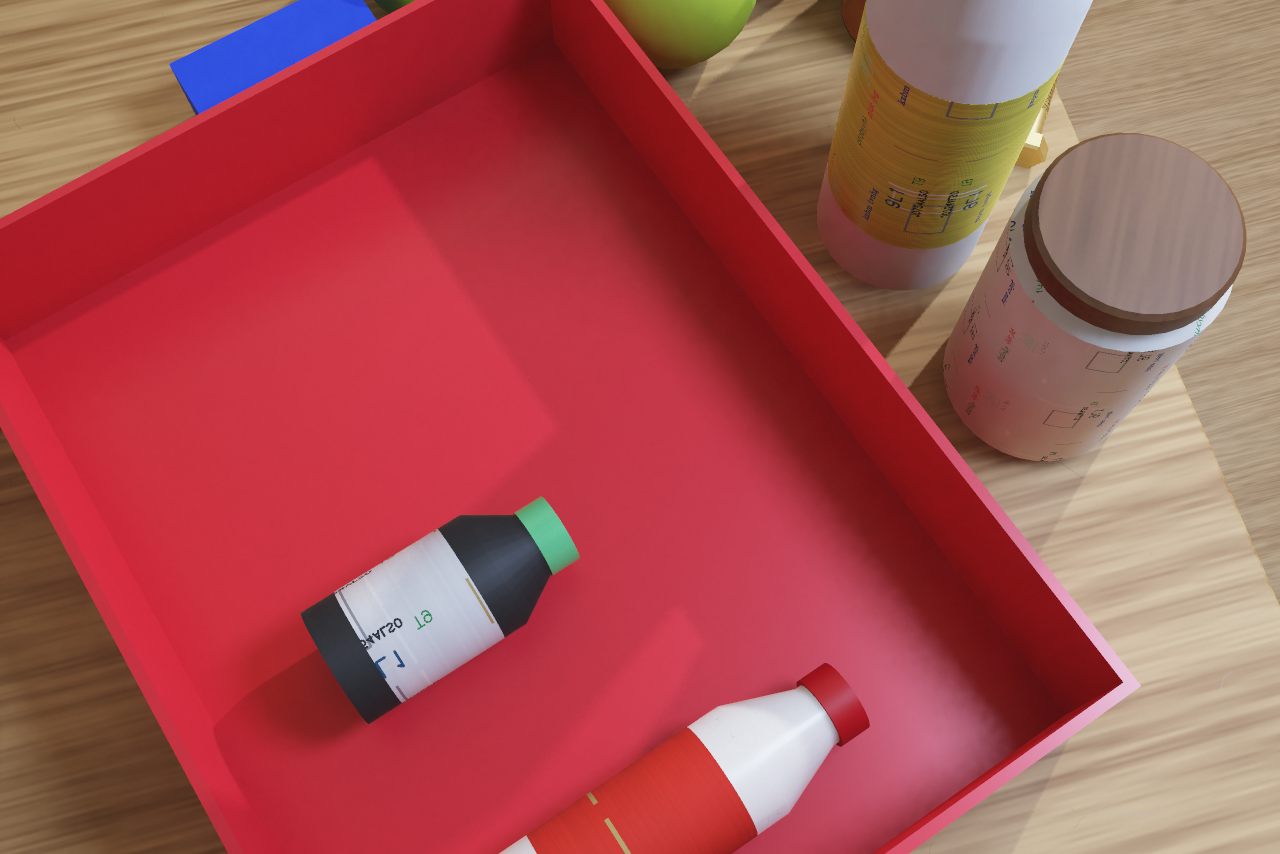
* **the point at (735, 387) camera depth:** 621 millimetres
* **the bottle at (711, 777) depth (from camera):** 514 millimetres
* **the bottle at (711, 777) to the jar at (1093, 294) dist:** 220 millimetres
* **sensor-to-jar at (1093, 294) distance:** 481 millimetres
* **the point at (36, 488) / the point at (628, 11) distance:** 321 millimetres
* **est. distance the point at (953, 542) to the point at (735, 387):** 117 millimetres
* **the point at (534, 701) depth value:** 572 millimetres
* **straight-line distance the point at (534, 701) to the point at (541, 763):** 25 millimetres
